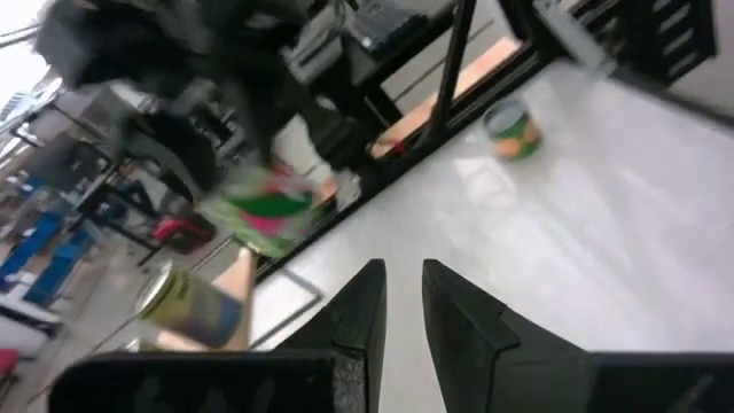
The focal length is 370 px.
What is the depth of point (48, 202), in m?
4.310
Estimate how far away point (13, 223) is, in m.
4.222
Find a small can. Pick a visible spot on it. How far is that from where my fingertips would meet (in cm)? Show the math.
Where the fingertips would meet: pixel (405, 275), depth ~ 11.0 cm
Small can: pixel (510, 126), depth ~ 47.6 cm
Ahead = object depth - fingertip depth = 47.6 - 11.0 = 36.6 cm
Right of the fingertips ~ 17.0 cm
Down from the fingertips ~ -12.6 cm
Straight-line distance = sqrt(ahead**2 + right**2 + down**2) = sqrt(36.6**2 + 17.0**2 + (-12.6)**2) = 42.3 cm
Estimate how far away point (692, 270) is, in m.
0.307
